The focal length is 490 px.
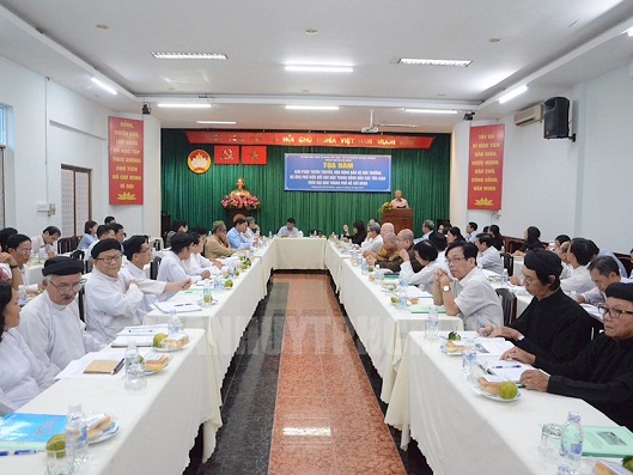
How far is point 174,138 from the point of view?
42.9 ft

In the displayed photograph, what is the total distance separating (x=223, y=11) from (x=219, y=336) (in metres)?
3.46

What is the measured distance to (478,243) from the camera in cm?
672

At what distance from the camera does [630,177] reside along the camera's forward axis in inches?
249

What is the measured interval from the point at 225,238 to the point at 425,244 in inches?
168

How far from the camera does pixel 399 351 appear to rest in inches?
125

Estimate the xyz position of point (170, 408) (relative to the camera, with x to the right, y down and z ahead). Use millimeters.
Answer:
(-625, 733, 2087)

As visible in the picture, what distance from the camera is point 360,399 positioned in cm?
377

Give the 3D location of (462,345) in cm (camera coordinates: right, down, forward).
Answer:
(75, 55, 250)

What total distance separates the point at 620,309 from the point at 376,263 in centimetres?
384

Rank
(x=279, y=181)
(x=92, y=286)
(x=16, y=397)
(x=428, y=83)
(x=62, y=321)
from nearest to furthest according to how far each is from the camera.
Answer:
(x=16, y=397) < (x=62, y=321) < (x=92, y=286) < (x=428, y=83) < (x=279, y=181)

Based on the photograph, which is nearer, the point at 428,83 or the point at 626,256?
the point at 626,256

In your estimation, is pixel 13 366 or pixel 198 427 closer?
pixel 13 366

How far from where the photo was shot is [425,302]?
3.77m

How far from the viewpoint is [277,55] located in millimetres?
6602

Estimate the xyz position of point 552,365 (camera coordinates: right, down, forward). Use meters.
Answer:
(1.10, 0.60, 2.27)

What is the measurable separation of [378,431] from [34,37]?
18.5 feet

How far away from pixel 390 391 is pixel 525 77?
6.20 meters

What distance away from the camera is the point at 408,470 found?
2.73m

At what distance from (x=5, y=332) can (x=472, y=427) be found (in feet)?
6.44

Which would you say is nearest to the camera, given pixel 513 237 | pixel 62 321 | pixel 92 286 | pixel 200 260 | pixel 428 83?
pixel 62 321

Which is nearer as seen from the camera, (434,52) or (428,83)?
(434,52)

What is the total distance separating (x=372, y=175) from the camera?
1311 centimetres
